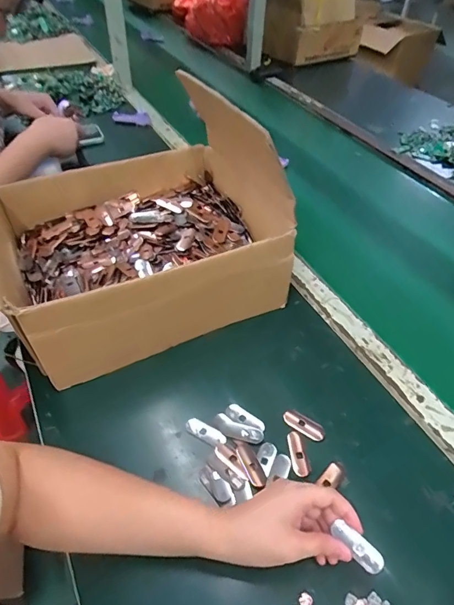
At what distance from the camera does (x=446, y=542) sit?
0.422m

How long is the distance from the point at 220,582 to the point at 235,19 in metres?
1.593

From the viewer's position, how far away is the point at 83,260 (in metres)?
0.597

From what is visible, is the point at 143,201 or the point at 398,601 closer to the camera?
the point at 398,601

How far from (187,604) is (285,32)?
1.507 m

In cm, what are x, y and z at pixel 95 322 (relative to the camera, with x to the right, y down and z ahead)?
(-14.9, 2.3, 45.2)

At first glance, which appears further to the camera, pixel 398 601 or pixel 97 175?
pixel 97 175

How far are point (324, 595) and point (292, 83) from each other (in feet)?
4.070

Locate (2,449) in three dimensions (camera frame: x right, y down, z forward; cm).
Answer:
(-21.3, 13.9, 38.0)

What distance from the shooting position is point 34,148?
2.509 feet

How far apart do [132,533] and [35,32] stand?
5.206ft

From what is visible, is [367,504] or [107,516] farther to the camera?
[367,504]

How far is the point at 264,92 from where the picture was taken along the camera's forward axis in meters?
1.239

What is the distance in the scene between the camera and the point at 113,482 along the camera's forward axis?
0.380 m

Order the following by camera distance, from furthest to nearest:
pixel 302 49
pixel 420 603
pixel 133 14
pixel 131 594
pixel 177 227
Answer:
pixel 133 14 → pixel 302 49 → pixel 177 227 → pixel 420 603 → pixel 131 594

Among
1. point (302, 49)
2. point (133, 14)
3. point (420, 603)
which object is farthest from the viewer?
point (133, 14)

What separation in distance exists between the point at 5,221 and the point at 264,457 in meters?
0.486

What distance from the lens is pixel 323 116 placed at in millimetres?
1092

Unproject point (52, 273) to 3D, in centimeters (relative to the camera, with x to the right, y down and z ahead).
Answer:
(-25.1, -4.1, 57.5)

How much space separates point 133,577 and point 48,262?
1.370ft

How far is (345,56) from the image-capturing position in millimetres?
1381

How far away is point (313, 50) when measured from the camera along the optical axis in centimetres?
127.5

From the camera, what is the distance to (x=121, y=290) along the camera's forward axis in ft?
1.444
